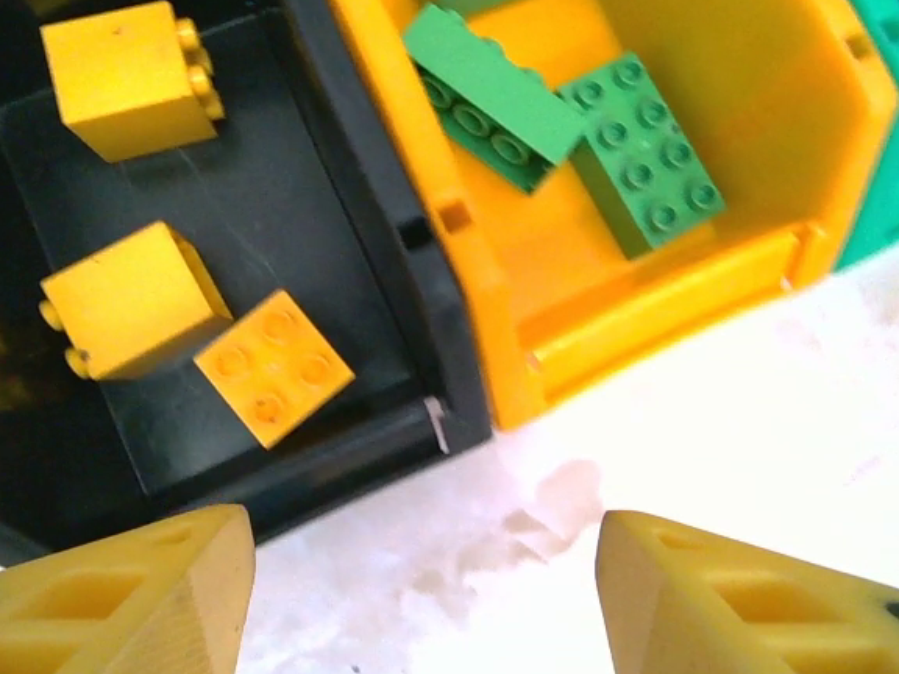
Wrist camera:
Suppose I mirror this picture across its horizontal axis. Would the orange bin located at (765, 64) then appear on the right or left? Right.
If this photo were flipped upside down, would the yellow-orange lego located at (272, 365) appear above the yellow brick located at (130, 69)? Yes.
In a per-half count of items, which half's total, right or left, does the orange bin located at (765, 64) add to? Right.
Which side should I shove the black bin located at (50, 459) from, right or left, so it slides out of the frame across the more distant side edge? Left.
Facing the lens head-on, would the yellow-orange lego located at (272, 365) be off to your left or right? Right.
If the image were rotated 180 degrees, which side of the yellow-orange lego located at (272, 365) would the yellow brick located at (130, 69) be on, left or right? Right.
